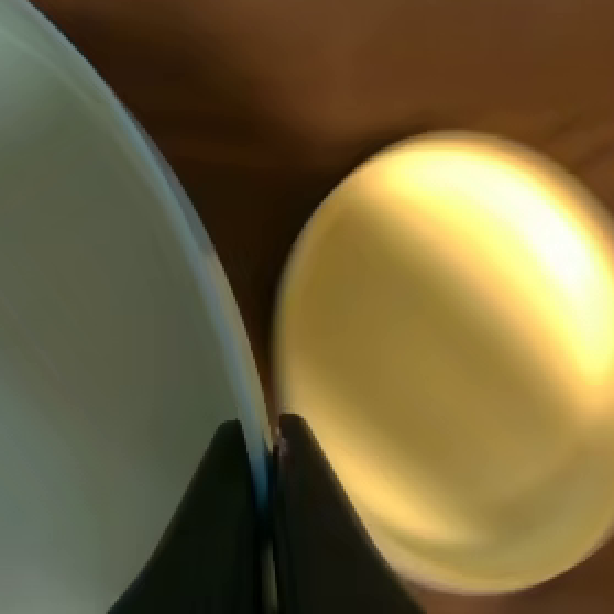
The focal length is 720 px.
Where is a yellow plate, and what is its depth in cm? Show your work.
Location: (467, 337)
Edges: (352, 175), (602, 542)
Apparent size = √((602 - 352)² + (542 - 175)²) = 444 px
True size ≈ 19.0 cm
Depth = focal length · true size / apparent size = 720 · 19.0 / 444 = 30.8 cm
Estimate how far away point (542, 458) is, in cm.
31.0
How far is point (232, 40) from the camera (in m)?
0.33
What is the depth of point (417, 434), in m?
0.29
